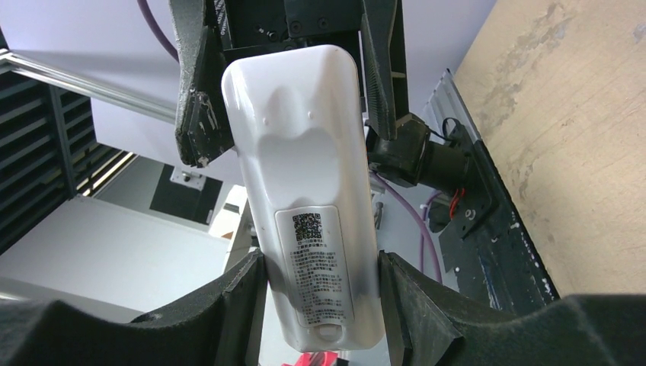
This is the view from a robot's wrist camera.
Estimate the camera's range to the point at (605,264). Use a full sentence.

The camera is separated from the point at (605,264) by 24.4 cm.

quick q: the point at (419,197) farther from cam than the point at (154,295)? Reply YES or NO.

NO.

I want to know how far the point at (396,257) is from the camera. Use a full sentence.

Seen from the camera, the point at (396,257) lies at a depth of 11.7 cm.

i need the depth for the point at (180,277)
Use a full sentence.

In this image, the depth of the point at (180,277) is roughly 300.1 cm.

